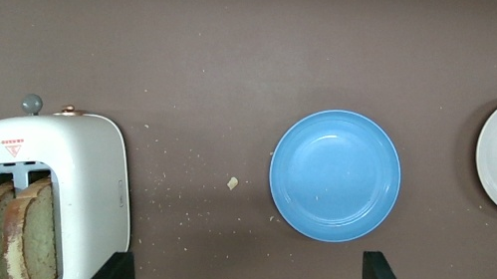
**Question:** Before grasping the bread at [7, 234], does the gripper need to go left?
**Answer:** yep

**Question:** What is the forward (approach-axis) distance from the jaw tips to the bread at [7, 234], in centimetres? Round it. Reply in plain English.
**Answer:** Looking down the gripper's axis, the fingertips are behind the bread at [7, 234] by 19 centimetres.

